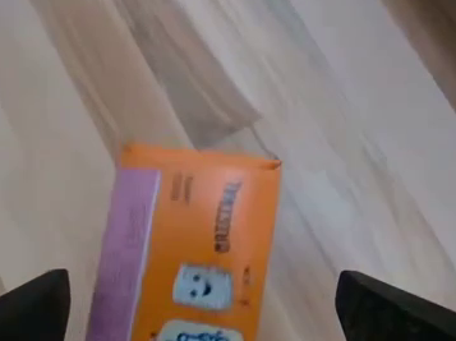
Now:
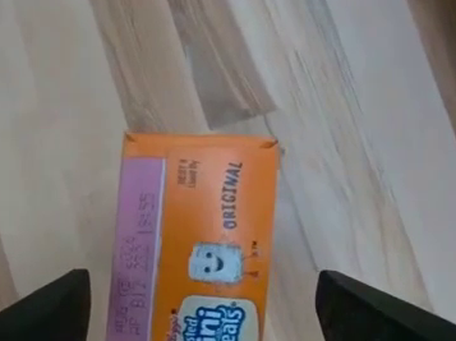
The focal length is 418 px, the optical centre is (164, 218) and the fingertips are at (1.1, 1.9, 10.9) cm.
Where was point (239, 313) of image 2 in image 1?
out of view
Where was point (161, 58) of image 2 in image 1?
[135, 89]
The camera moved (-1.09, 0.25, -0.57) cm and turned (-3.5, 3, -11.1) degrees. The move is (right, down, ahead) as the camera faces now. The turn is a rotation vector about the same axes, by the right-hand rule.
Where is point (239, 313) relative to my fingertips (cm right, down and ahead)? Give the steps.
In image 1: out of view, so can't triangulate
Depth by eye ≈ 10.1 cm
Right of the camera = (x − centre x) × depth ÷ focal length = (239 − 164) × 10.1 ÷ 418 = 1.8 cm
Down from the camera = (y − centre y) × depth ÷ focal length = (313 − 218) × 10.1 ÷ 418 = 2.3 cm
Offset = (right, down, depth) − fingertips = (1.8, 2.3, 10.1) − (1.1, 1.9, 10.9) = (0.7, 0.4, -0.8) cm
Would the fingertips close on that exact spot? yes
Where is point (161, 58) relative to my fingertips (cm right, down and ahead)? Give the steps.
In image 1: (135, 89)
Lens distortion: small
With the camera's turn undone = (135, 89) rotated by (3.5, -3, 11.1) degrees = (141, 55)
Disparity in x = 141 − 161 = -20 px
Pixels from centre = 141 − 164 = -23 px
Depth = (focal length × move right − pixels from centre × move ahead) ÷ disparity = (418 × (-1.09) − (-23) × (-0.57)) ÷ (-20) = (-455.62 − 13.11) ÷ (-20) = -468.73 ÷ (-20) = 23.4 cm
Right of the camera = (x − centre x) × depth ÷ focal length = (161 − 164) × 23.4 ÷ 418 = -0.2 cm
Down from the camera = (y − centre y) × depth ÷ focal length = (58 − 218) × 23.4 ÷ 418 = -9.0 cm
Offset = (right, down, depth) − fingertips = (-0.2, -9.0, 23.4) − (1.1, 1.9, 10.9) = (-1.3, -10.9, 12.5) cm
Would the fingertips close on that exact spot? no
